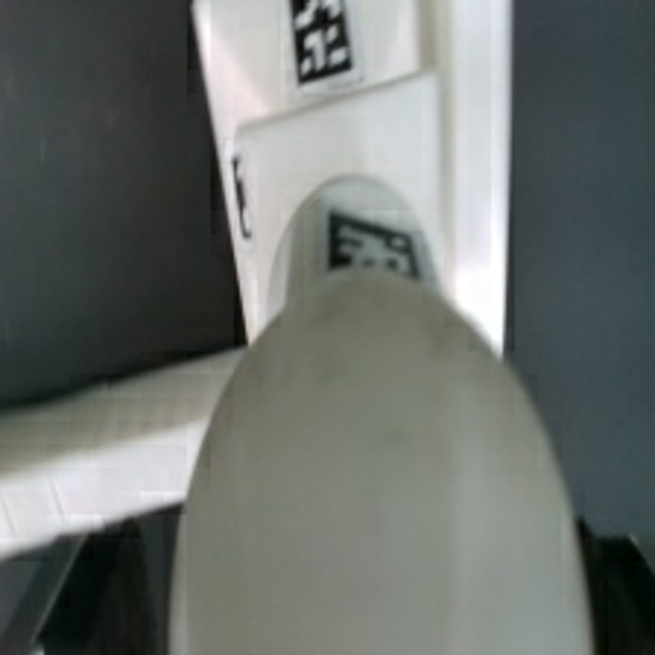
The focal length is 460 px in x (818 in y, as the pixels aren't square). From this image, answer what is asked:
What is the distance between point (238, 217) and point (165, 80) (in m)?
0.039

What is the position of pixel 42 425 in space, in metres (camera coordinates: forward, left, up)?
(0.199, 0.124, -0.025)

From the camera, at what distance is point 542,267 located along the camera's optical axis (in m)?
0.217

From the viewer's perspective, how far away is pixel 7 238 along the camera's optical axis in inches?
7.34

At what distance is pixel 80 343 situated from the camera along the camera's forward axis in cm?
20.2

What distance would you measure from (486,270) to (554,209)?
0.174 ft

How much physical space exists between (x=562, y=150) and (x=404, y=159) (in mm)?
110

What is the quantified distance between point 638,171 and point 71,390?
0.261 meters

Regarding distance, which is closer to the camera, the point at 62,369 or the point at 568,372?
the point at 62,369

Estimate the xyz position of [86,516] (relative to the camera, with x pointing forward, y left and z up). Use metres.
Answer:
(0.189, 0.100, -0.044)

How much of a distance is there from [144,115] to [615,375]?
0.234 meters

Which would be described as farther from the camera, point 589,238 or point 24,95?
point 589,238

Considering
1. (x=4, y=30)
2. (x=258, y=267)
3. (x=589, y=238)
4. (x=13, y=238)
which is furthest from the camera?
(x=589, y=238)

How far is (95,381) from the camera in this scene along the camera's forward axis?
20.8cm

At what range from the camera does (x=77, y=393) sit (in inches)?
8.21

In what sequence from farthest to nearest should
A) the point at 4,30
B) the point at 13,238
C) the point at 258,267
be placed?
the point at 13,238 → the point at 4,30 → the point at 258,267

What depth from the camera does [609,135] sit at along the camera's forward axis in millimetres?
203

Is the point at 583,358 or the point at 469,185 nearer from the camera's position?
the point at 469,185

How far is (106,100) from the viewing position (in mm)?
177

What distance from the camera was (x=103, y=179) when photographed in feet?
0.606

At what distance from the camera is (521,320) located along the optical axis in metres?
0.223

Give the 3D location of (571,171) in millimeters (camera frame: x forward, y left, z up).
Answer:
(206, -106, 38)

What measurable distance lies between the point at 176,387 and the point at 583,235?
188mm
